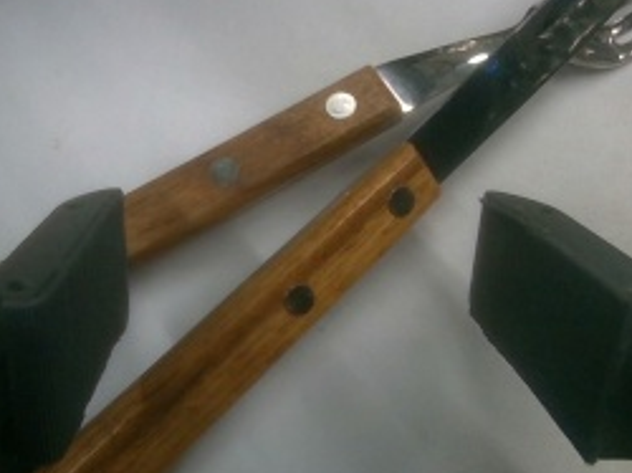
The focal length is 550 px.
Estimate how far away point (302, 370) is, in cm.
10.9
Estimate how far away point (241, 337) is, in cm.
9.9
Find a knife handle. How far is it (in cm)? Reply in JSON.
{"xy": [130, 446], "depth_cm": 9.5}
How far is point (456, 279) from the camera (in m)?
0.114
